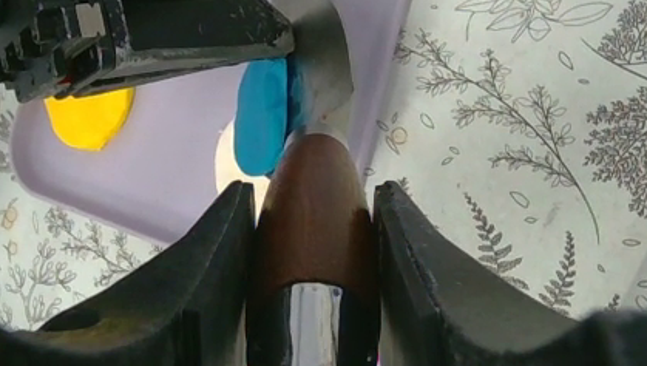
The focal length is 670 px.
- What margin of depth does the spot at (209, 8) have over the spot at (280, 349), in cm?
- By about 12.1 centimeters.
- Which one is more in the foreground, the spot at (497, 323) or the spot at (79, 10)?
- That's the spot at (497, 323).
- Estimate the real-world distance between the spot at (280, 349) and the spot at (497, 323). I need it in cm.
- The distance is about 4.2 centimeters.
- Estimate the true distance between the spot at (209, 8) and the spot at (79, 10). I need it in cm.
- Just about 6.2 centimeters.
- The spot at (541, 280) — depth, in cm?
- Around 26.7 centimeters.
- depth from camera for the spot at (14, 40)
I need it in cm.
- Around 19.2 centimeters.
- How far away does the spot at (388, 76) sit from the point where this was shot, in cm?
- The depth is 30.1 centimeters.
